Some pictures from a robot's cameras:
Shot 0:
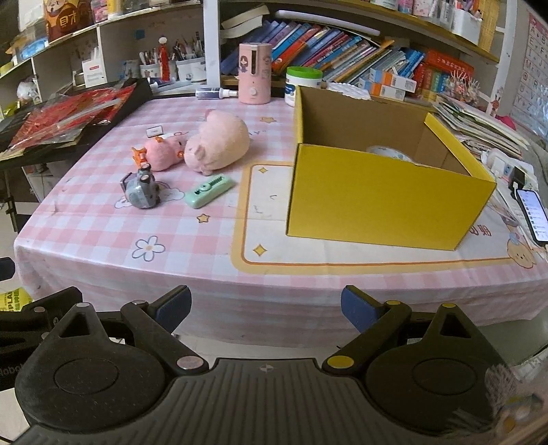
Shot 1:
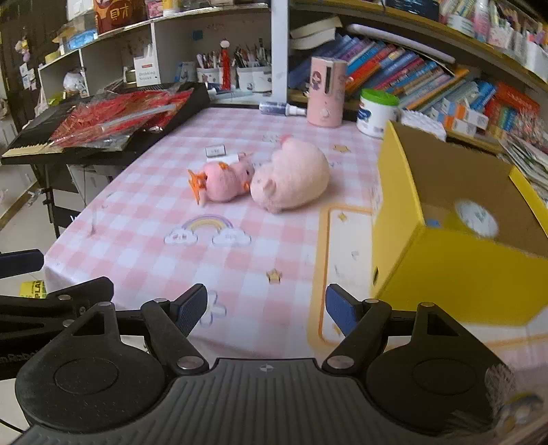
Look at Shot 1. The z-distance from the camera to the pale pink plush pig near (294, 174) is 300 millimeters.
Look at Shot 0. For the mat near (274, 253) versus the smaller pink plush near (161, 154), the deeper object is the smaller pink plush.
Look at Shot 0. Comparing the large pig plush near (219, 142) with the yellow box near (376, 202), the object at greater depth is the large pig plush.
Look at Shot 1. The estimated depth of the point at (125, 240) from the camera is 300 millimeters.
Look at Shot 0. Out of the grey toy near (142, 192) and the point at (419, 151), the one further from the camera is the point at (419, 151).
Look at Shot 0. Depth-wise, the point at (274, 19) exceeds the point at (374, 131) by 181 millimeters.
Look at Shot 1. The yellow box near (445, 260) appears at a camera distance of 160 millimeters.
